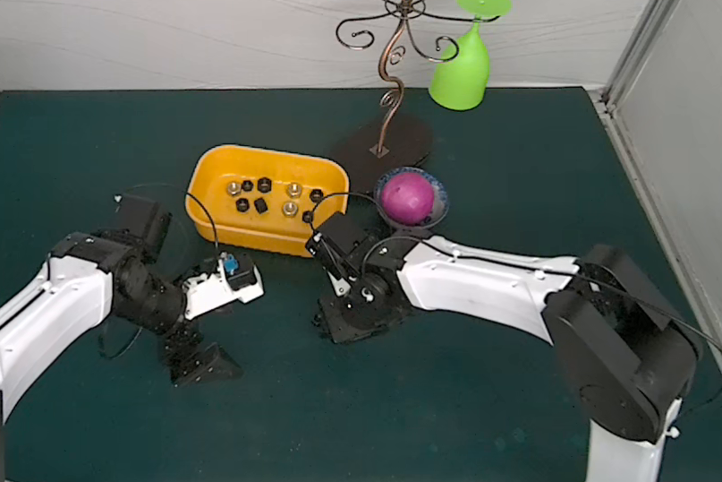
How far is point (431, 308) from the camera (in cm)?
66.4
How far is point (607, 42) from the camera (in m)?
1.18
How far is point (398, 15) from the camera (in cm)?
91.4
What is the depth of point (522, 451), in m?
0.84
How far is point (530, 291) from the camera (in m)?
0.54
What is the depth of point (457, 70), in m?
0.94
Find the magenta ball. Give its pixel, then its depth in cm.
(407, 197), 100.4 cm
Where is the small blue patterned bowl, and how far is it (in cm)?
(410, 196), 100.1 cm
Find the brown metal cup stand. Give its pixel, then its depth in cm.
(406, 8), 90.3 cm
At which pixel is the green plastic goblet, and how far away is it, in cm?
(457, 82), 95.7 cm
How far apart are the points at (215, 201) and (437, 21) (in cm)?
44.6
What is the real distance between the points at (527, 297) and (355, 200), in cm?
50.1
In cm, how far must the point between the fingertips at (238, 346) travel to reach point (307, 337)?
14.9
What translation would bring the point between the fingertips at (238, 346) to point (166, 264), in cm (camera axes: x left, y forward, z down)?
7.7, -7.3, -11.4
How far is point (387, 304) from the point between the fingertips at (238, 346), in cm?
22.4
